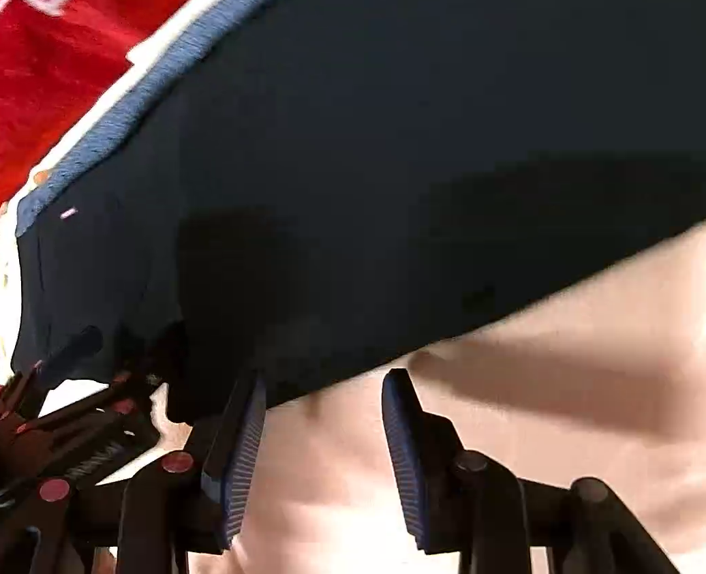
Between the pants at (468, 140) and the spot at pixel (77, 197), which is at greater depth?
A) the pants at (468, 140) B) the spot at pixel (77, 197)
B)
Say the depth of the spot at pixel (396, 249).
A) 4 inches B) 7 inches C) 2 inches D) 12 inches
B)
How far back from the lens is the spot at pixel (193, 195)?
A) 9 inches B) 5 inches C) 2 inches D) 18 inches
A)
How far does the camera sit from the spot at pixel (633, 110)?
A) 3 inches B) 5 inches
B)
